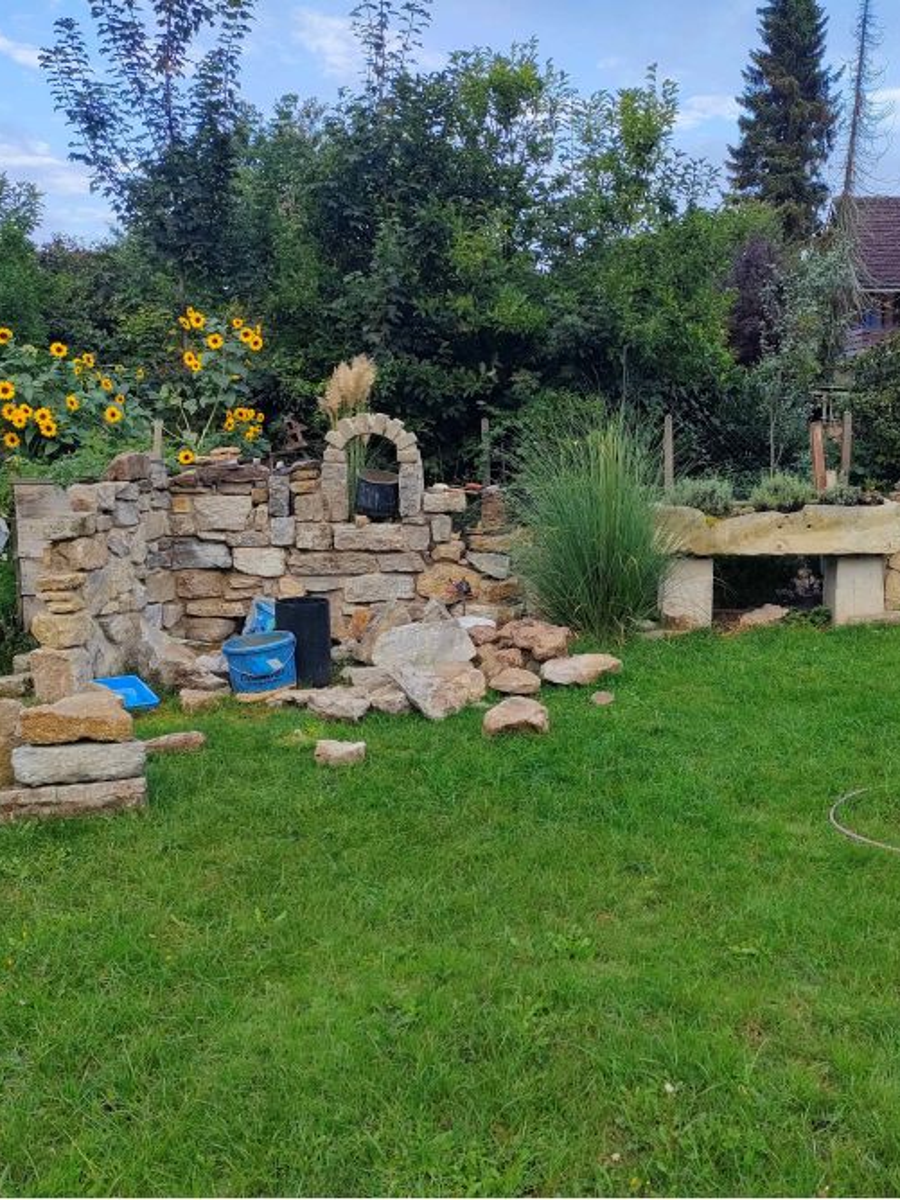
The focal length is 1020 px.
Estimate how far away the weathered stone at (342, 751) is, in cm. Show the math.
Endpoints: (313, 751), (365, 755)
True span ≈ 23.2 cm
Span in pixels = √((365 − 313)² + (755 − 751)²) = 52 px
Depth = focal length × true span / span in pixels = 1020 × 23.2 / 52 = 455.1 cm
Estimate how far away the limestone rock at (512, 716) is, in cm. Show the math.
Endpoints: (483, 719), (549, 715)
True span ≈ 31.6 cm
Span in pixels = √((549 − 483)² + (719 − 715)²) = 66 px
Depth = focal length × true span / span in pixels = 1020 × 31.6 / 66 = 488.4 cm
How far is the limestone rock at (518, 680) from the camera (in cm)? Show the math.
Endpoints: (489, 680), (541, 683)
True span ≈ 29.3 cm
Span in pixels = √((541 − 489)² + (683 − 680)²) = 52 px
Depth = focal length × true span / span in pixels = 1020 × 29.3 / 52 = 574.7 cm
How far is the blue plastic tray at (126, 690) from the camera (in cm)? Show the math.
Endpoints: (94, 681), (159, 701)
True span ≈ 38.0 cm
Span in pixels = √((159 − 94)² + (701 − 681)²) = 68 px
Depth = focal length × true span / span in pixels = 1020 × 38.0 / 68 = 570.0 cm
